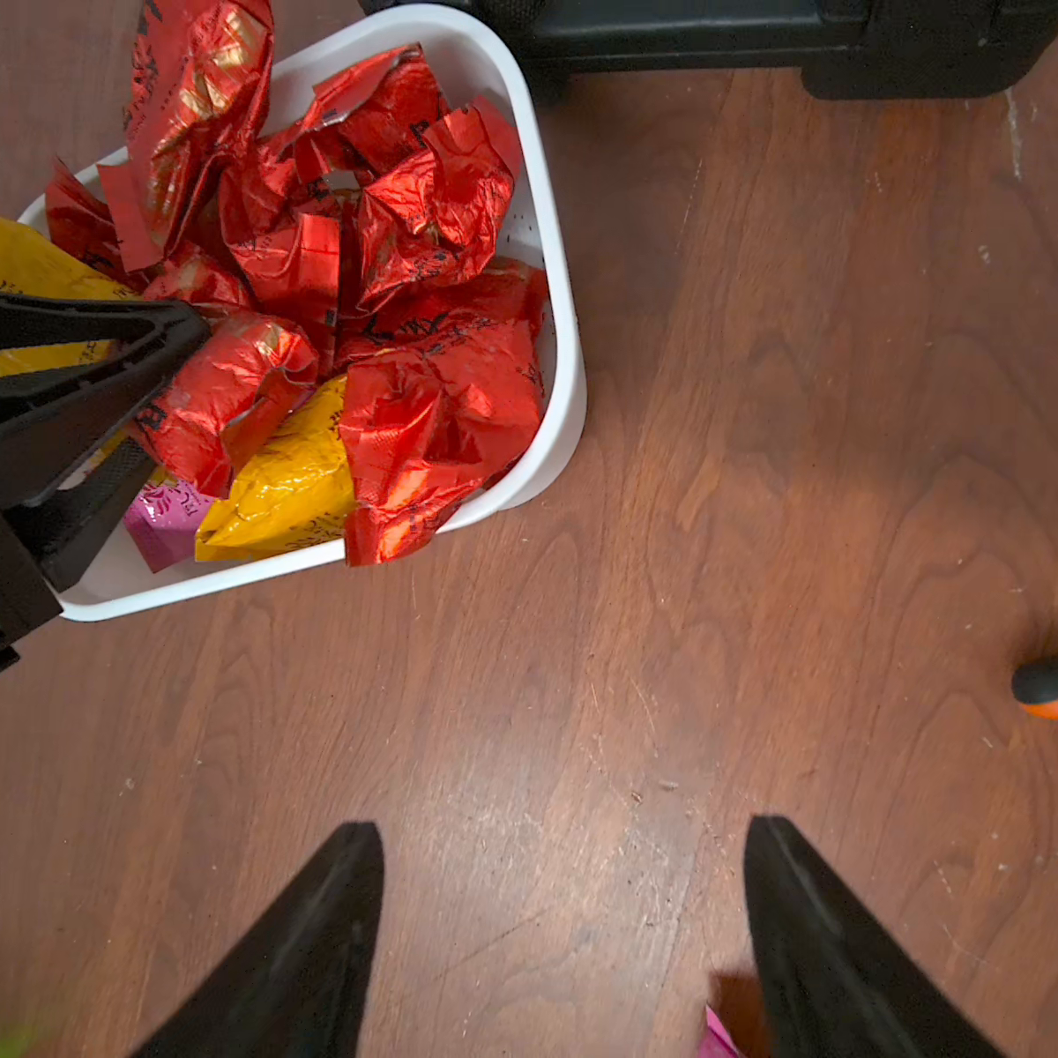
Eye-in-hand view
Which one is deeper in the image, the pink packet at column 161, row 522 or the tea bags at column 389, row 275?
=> The pink packet
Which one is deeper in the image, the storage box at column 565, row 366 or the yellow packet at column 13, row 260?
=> The yellow packet
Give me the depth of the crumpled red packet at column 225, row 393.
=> 0.183 metres
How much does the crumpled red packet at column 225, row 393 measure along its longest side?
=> 0.060 metres
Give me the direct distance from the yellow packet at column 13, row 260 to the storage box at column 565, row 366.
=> 0.198 metres
